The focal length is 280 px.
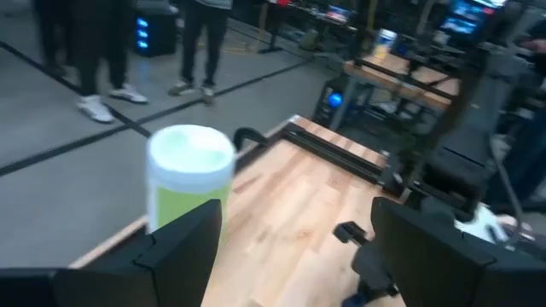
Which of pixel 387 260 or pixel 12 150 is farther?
pixel 12 150

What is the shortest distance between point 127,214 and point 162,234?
1.55 meters

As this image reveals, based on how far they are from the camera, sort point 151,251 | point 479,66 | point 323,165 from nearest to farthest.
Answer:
point 151,251 → point 479,66 → point 323,165

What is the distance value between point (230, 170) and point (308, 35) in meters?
4.58

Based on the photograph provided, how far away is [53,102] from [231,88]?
5.100 feet

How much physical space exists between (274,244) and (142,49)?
3.22m

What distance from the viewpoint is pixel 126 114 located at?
6.982ft

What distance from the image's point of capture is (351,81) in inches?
81.65

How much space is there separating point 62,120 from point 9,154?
1.387 ft

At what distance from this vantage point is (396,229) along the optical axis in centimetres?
8.9

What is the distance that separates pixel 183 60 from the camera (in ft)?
8.43

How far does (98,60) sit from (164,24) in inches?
56.45

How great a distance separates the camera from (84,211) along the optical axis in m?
1.37

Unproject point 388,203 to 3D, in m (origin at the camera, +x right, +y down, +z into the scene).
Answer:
(0.041, 0.017, 0.099)

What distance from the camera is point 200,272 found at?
0.08m

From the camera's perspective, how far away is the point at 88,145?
5.766ft

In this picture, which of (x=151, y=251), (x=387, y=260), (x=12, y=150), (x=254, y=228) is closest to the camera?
(x=151, y=251)

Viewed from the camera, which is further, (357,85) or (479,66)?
(357,85)

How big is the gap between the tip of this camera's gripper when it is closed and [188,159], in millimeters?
239

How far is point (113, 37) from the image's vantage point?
6.646 ft

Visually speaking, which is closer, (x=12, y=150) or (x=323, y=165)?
(x=323, y=165)

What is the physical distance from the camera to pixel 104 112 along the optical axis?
195.8cm

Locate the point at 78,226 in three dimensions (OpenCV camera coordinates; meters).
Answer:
(-0.933, 0.333, 1.295)

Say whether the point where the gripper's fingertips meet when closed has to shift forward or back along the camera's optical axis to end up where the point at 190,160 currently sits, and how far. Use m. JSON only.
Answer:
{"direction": "forward", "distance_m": 0.210}

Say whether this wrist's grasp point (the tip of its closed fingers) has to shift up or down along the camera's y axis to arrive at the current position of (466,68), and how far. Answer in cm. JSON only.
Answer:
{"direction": "up", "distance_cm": 16.3}

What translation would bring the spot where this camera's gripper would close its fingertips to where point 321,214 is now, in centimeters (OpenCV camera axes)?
(9.4, 11.2, 51.1)

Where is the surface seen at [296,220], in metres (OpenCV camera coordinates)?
(0.046, 0.137, 0.587)
